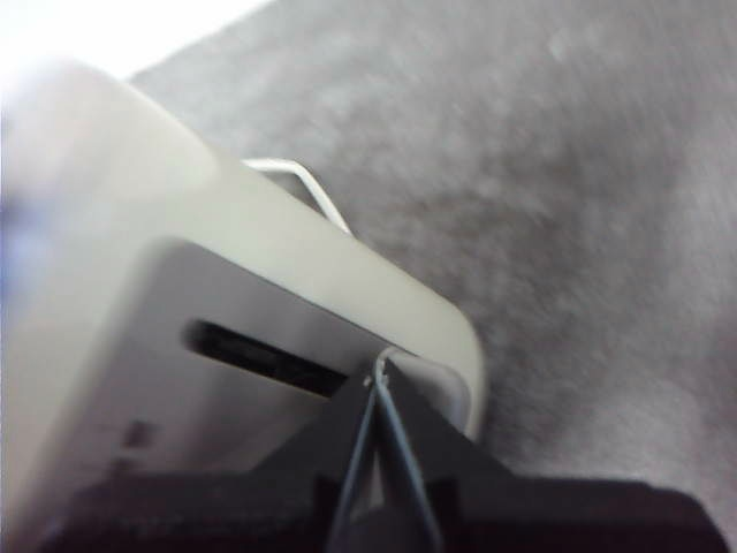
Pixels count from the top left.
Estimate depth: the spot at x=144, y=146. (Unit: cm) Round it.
10 centimeters
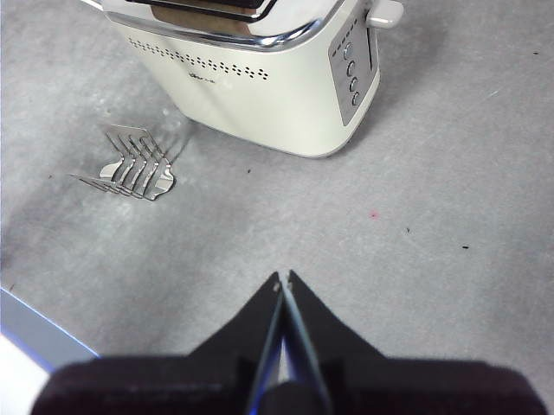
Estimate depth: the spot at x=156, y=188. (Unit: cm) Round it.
48 centimeters
